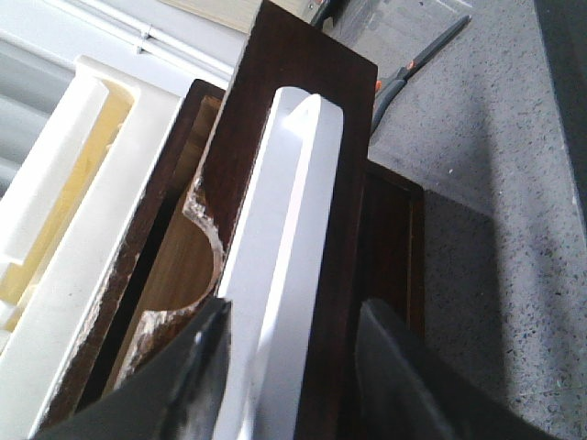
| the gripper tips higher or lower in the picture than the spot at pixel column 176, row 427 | higher |
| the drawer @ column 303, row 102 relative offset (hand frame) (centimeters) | 0.6 to the right, 4.3 up and 10.4 forward |
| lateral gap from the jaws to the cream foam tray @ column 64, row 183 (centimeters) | 12.8 to the left |
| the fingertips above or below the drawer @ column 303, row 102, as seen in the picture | below |
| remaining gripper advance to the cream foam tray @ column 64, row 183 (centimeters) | 15.2 |
